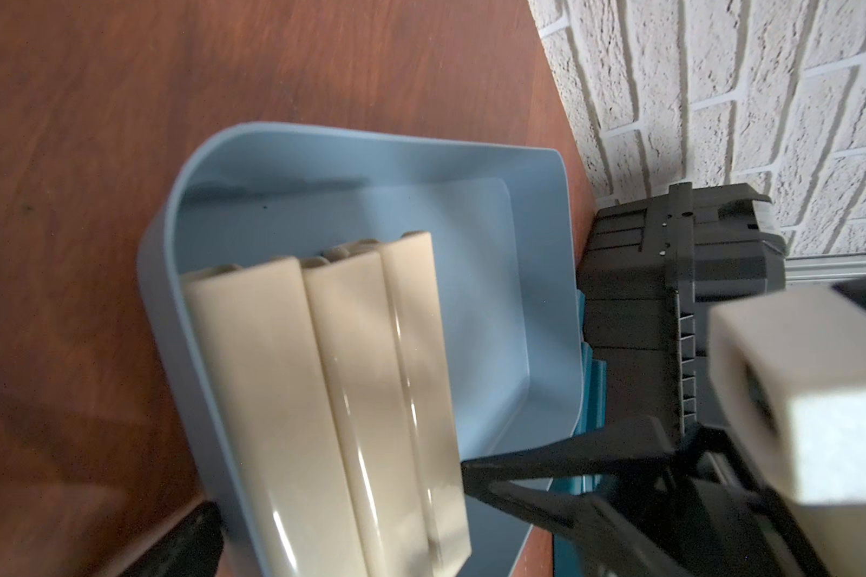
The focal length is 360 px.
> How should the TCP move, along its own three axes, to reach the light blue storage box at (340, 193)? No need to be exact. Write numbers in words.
twenty-six millimetres to the left; fifty-eight millimetres up; eighty-five millimetres forward
